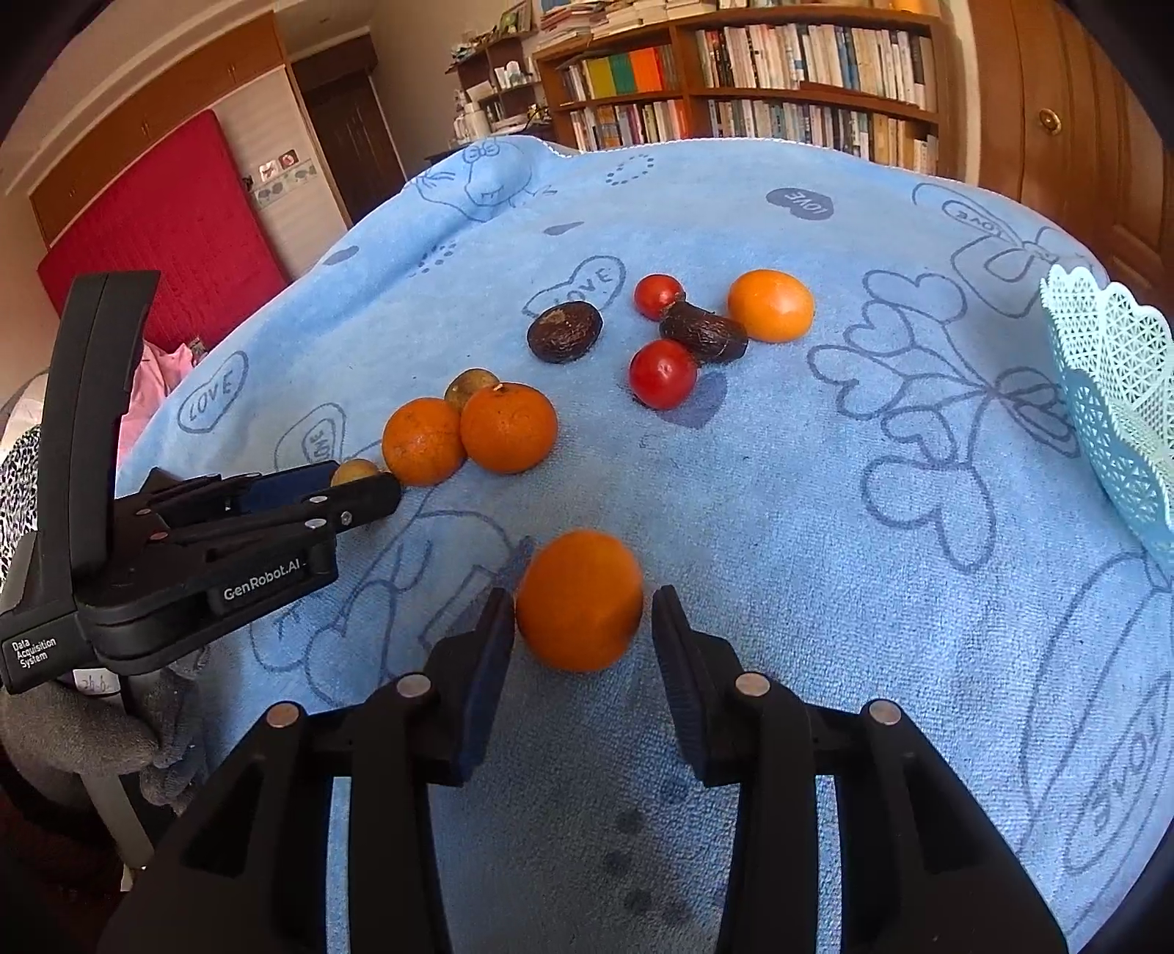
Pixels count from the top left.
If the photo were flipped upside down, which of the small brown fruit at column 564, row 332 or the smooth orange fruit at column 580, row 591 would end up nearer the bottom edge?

the small brown fruit

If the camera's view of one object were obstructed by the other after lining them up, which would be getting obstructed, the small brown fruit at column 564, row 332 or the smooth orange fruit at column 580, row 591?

the small brown fruit

